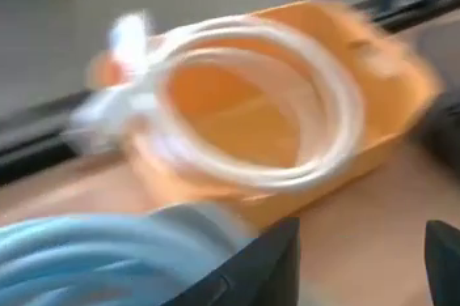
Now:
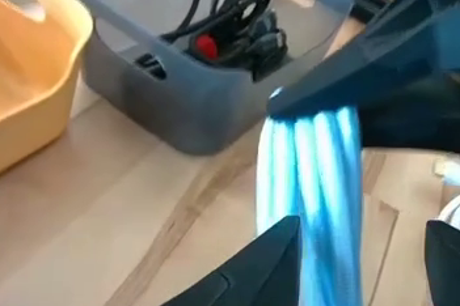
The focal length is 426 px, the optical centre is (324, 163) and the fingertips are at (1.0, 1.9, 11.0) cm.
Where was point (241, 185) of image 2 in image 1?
out of view
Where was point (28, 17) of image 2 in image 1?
[378, 77]
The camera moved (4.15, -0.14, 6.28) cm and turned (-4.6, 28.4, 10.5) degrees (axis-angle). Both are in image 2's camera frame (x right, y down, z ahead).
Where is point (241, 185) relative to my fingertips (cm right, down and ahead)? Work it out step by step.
Match in image 1: out of view, so can't triangulate
Estimated depth ≈ 29.9 cm
Right of the camera = (x − centre x) × depth ÷ focal length = (241 − 324) × 29.9 ÷ 426 = -5.8 cm
Down from the camera = (y − centre y) × depth ÷ focal length = (185 − 163) × 29.9 ÷ 426 = 1.5 cm
From the fingertips = (right, down, depth) − fingertips = (-5.8, 1.5, 29.9) − (1.0, 1.9, 11.0) = (-6.8, -0.4, 18.9) cm
Between the fingers? no
